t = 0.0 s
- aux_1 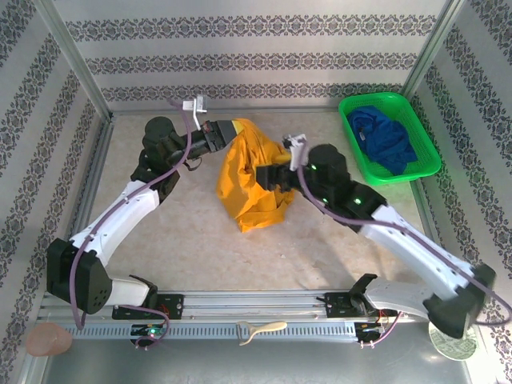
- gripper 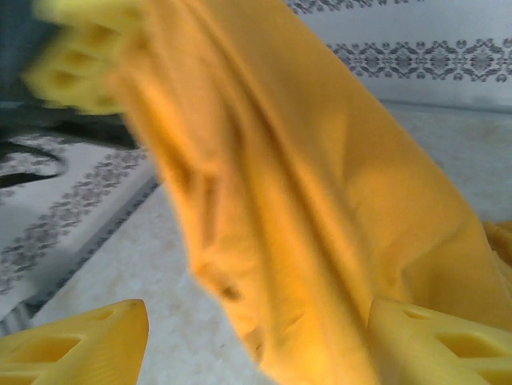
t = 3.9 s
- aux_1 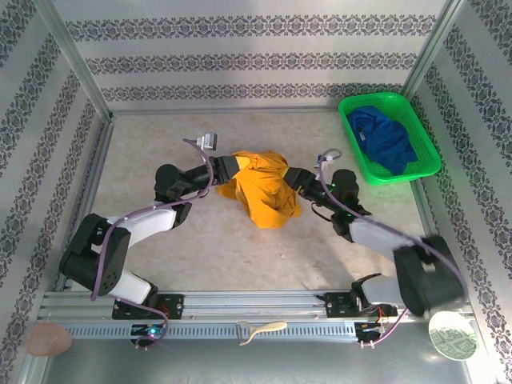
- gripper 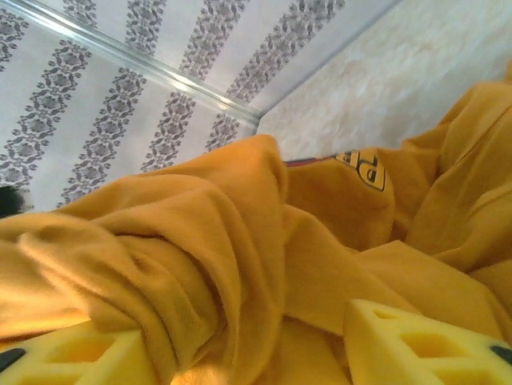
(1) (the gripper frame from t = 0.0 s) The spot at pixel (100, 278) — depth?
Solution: 60.1 centimetres
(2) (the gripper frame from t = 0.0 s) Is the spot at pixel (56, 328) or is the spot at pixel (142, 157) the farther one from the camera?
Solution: the spot at pixel (142, 157)
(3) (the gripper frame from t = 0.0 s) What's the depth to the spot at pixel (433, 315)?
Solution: 7.9 centimetres
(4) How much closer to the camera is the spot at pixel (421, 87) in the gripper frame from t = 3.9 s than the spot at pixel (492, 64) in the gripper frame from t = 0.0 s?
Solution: 14.3 centimetres
